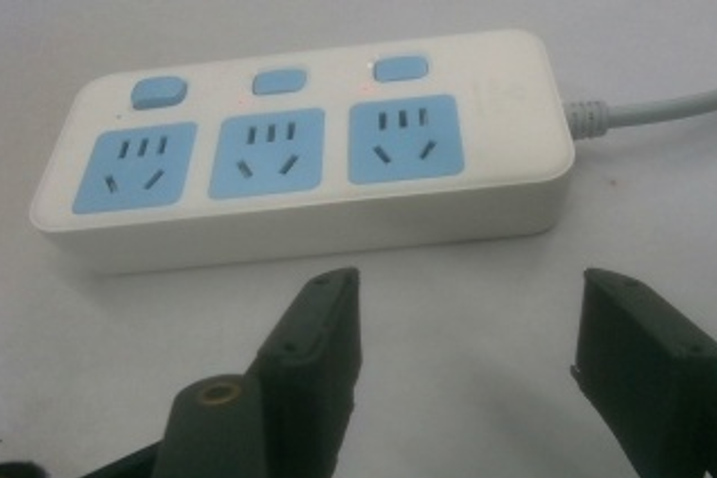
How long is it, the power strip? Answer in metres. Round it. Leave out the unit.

0.16

